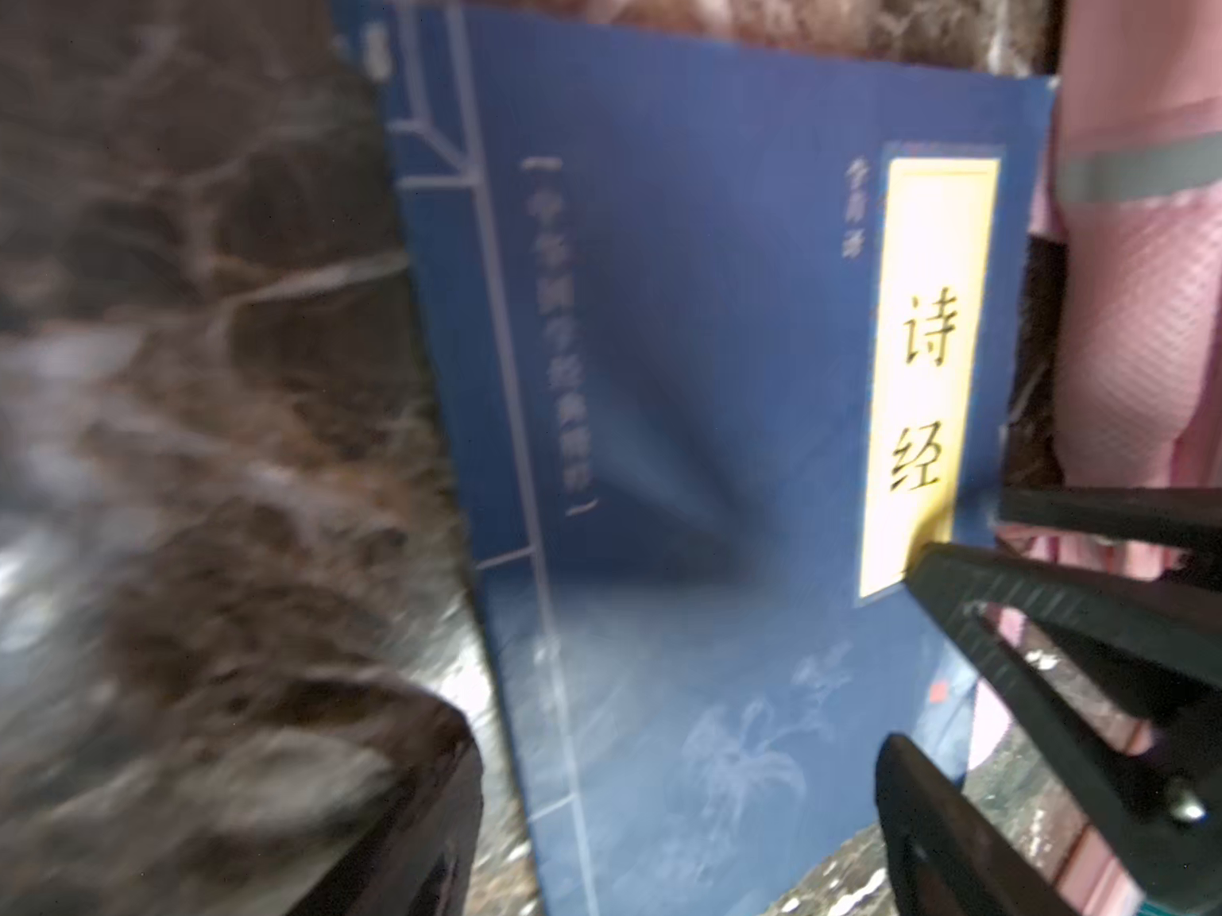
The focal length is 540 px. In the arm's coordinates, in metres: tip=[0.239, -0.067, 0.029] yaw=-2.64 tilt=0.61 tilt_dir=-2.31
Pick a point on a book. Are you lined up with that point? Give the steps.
Book: pixel (710, 412)
Spot straight below the gripper: (624, 710)
Error right in the picture ≈ 0.018 m
Error up in the picture ≈ 0.055 m
Picture right, in the arm's axes = (cos(yaw), sin(yaw)) = (cos(-2.64), sin(-2.64)) = (-0.877, -0.481)
Picture up, in the arm's axes = (-sin(yaw), cos(yaw)) = (0.481, -0.877)
Move = error right * picture right + error up * picture up = 0.018 * (-0.877, -0.481) + 0.055 * (0.481, -0.877) = (0.011, -0.057) m
New position = tip + move = (0.239, -0.067) + (0.011, -0.057) = (0.250, -0.124) m
Distance to move = sqrt(0.011^2 + (-0.057)^2) = 0.058 m
Lined up (within 0.02 m)? 0.058 >= 0.02, so no
